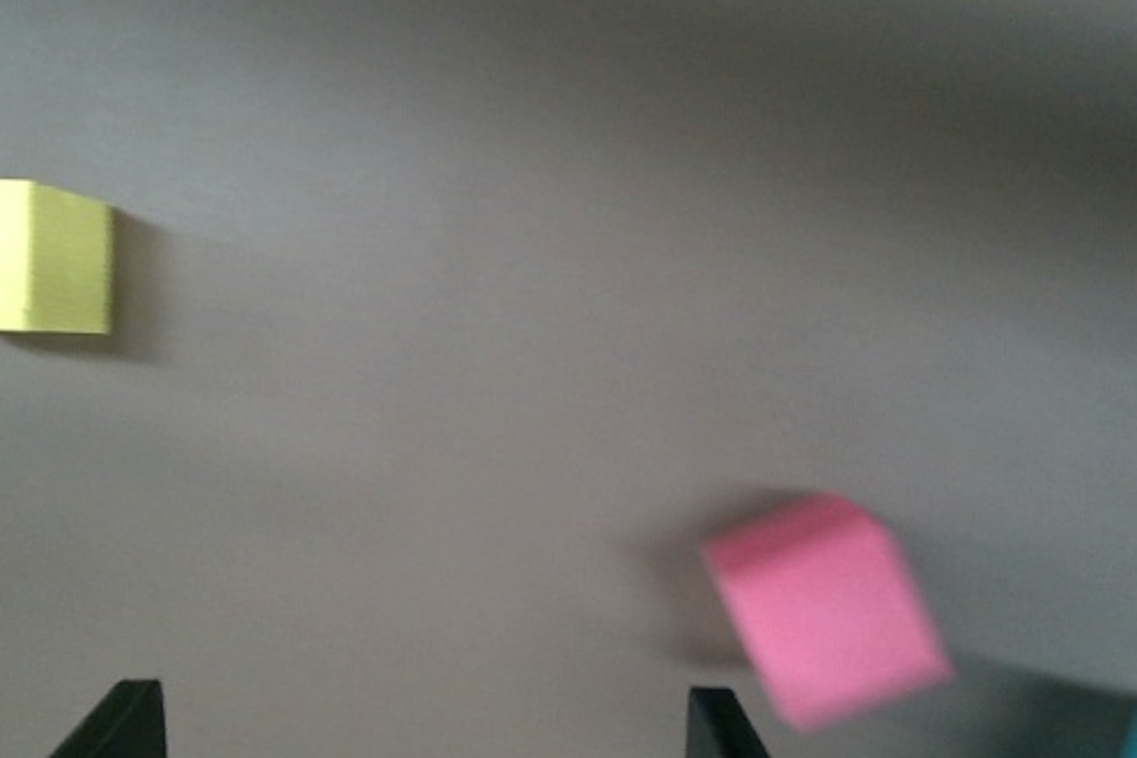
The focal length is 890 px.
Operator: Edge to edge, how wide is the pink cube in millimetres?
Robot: 65
